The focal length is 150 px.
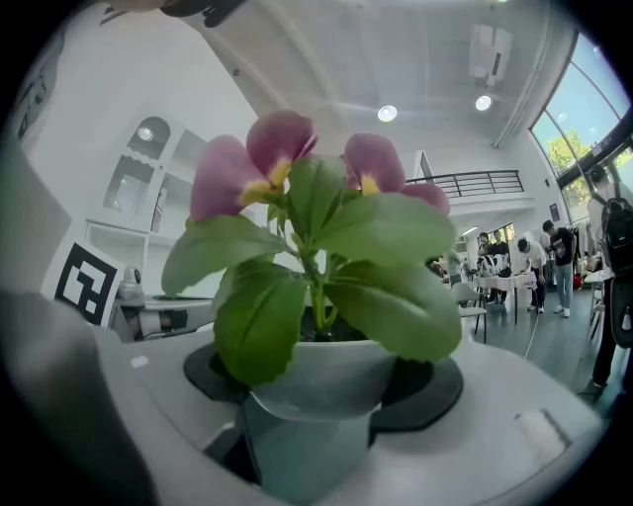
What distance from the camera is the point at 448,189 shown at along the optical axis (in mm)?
3142

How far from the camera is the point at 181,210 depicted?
0.757m

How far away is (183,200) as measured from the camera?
760 mm

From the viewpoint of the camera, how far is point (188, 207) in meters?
0.801
